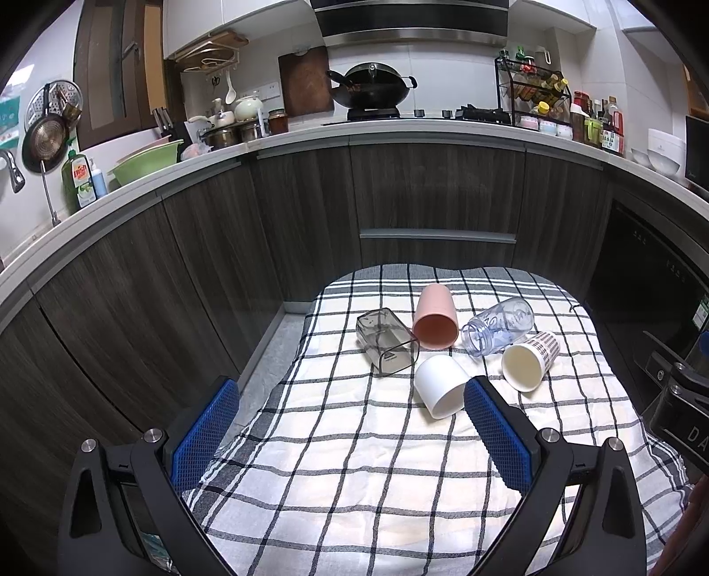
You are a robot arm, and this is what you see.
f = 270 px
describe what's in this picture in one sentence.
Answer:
a two-fingered gripper is held over a checked cloth with several cups lying on their sides, in a kitchen with dark wood-look cabinets and a wok on the stove.
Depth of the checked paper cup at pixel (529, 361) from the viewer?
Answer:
0.305 m
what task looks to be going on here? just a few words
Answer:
picking up or sorting cups
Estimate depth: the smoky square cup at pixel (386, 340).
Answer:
0.369 m
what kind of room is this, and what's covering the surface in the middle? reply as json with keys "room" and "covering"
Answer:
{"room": "kitchen", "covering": "black and white checked cloth"}
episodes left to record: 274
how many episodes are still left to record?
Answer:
there are 274 episodes left to record.
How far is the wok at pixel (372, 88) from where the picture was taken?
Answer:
0.758 m
